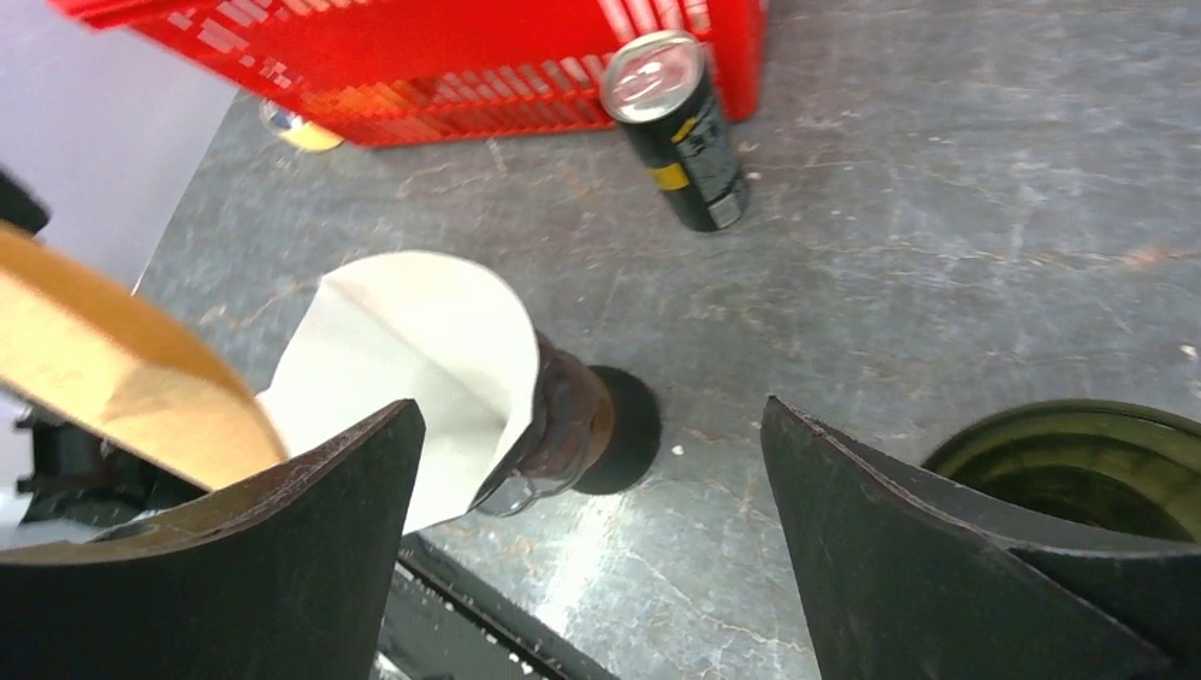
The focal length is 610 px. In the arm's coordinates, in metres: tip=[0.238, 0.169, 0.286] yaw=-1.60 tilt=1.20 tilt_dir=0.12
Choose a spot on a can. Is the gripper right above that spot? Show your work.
Can: pixel (660, 102)
Going straight down, the gripper lands at: (750, 478)
Error right in the image ≈ -0.009 m
Error up in the image ≈ 0.180 m
Image right, in the arm's axes = (cos(yaw), sin(yaw)) = (cos(-1.60), sin(-1.60)) = (-0.029, -1.000)
Image up, in the arm's axes = (-sin(yaw), cos(yaw)) = (1.000, -0.029)
Move = error right · image right + error up · image up = -0.009 · (-0.029, -1.000) + 0.180 · (1.000, -0.029) = (0.180, 0.004) m
New position = tip + move = (0.238, 0.169) + (0.180, 0.004) = (0.418, 0.173) m
Distance to move = √(0.180² + 0.004²) = 0.180 m
Lined up (within 0.02 m)? 0.180 ≥ 0.02, so no
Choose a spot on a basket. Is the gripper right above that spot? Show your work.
Basket: pixel (402, 71)
Going straight down, the gripper lands at: (750, 478)
Error right in the image ≈ -0.199 m
Error up in the image ≈ 0.277 m
Image right, in the arm's axes = (cos(yaw), sin(yaw)) = (cos(-1.60), sin(-1.60)) = (-0.029, -1.000)
Image up, in the arm's axes = (-sin(yaw), cos(yaw)) = (1.000, -0.029)
Move = error right · image right + error up · image up = -0.199 · (-0.029, -1.000) + 0.277 · (1.000, -0.029) = (0.283, 0.191) m
New position = tip + move = (0.238, 0.169) + (0.283, 0.191) = (0.521, 0.360) m
Distance to move = √(0.283² + 0.191²) = 0.341 m
Lined up (within 0.02 m)? 0.341 ≥ 0.02, so no
